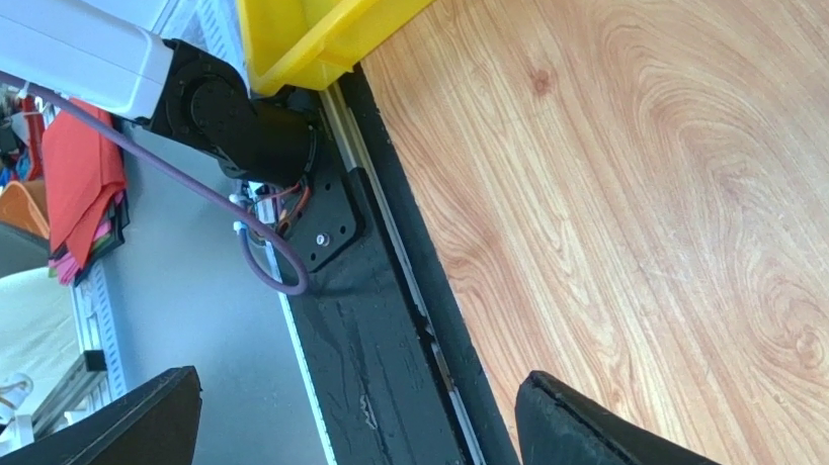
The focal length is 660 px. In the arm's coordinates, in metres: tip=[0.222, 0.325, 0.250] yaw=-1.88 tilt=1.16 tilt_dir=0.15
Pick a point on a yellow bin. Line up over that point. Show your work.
Yellow bin: at (344, 11)
Going straight down, the gripper lands at: (709, 368)
Error right in the image ≈ -0.187 m
Error up in the image ≈ 0.231 m
Image right, in the arm's axes = (cos(yaw), sin(yaw)) = (cos(-1.88), sin(-1.88)) = (-0.304, -0.953)
Image up, in the arm's axes = (-sin(yaw), cos(yaw)) = (0.953, -0.304)
Move = error right · image right + error up · image up = -0.187 · (-0.304, -0.953) + 0.231 · (0.953, -0.304) = (0.277, 0.108) m
New position = tip + move = (0.222, 0.325) + (0.277, 0.108) = (0.499, 0.433) m
Distance to move = √(0.277² + 0.108²) = 0.297 m
Lined up to begin with (within 0.02 m)? 0.297 ≥ 0.02, so no
